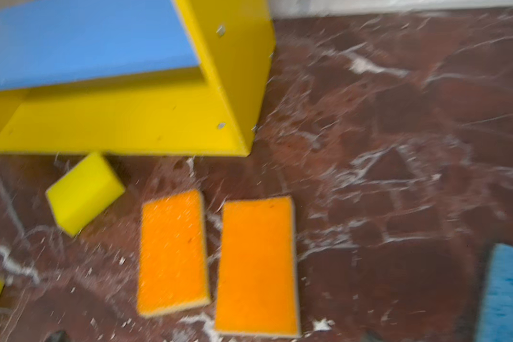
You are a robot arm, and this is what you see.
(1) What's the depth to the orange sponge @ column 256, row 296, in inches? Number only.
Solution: 11
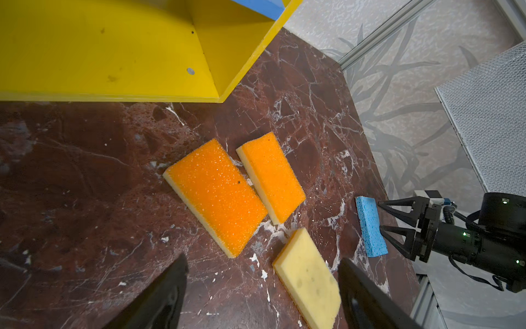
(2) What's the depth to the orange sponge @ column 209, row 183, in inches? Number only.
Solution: 8
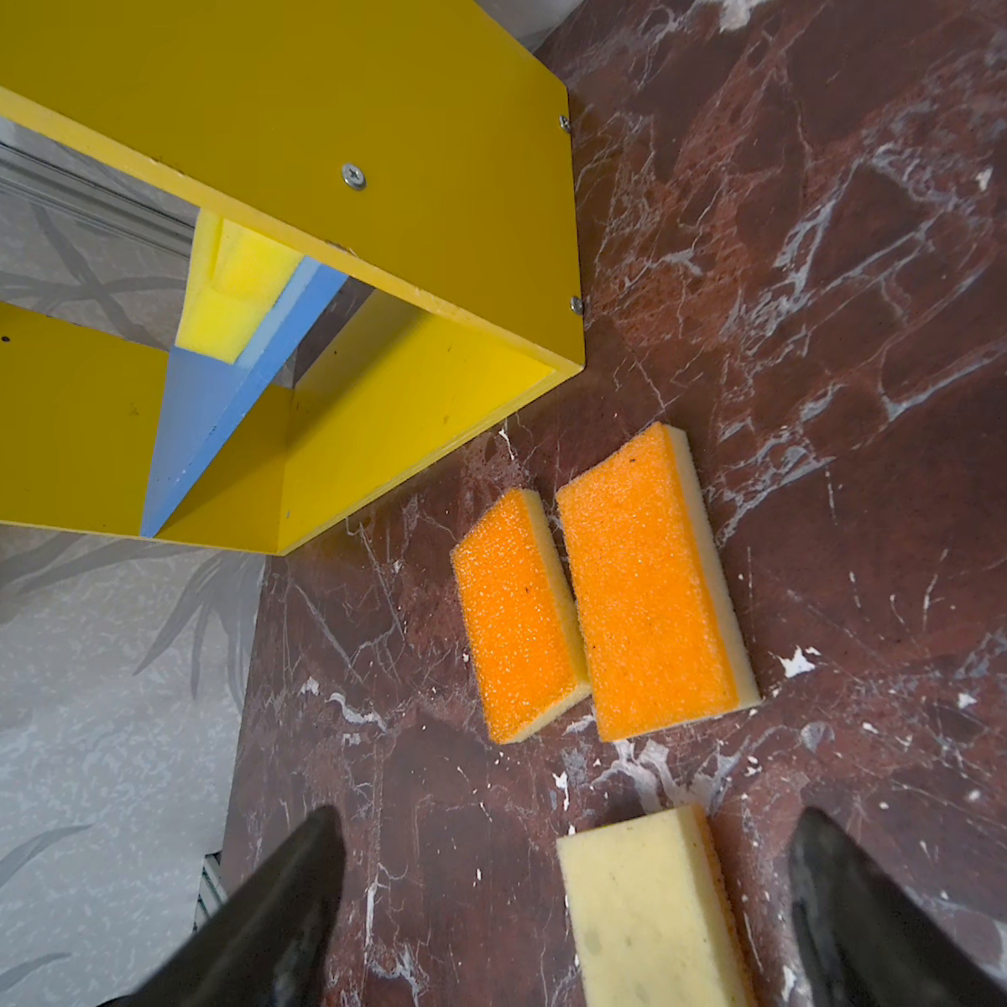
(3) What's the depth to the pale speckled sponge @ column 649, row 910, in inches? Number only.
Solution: 8
